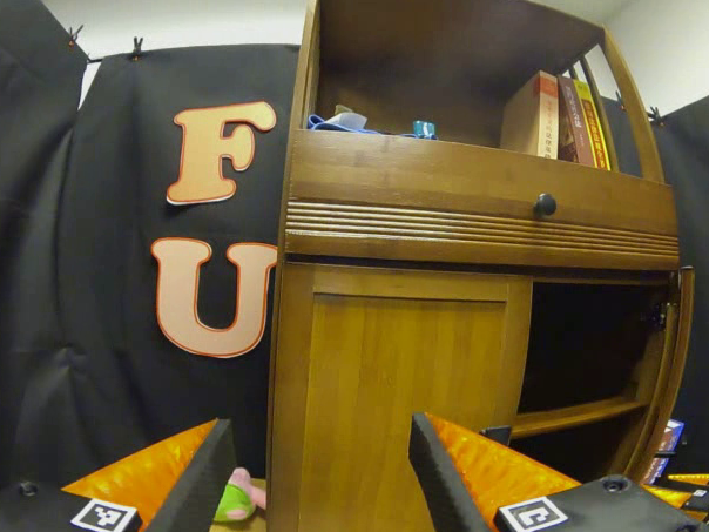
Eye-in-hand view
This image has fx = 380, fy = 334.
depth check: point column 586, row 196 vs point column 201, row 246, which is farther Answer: point column 201, row 246
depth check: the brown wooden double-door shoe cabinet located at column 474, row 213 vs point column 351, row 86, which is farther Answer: point column 351, row 86
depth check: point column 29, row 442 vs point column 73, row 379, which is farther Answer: point column 73, row 379
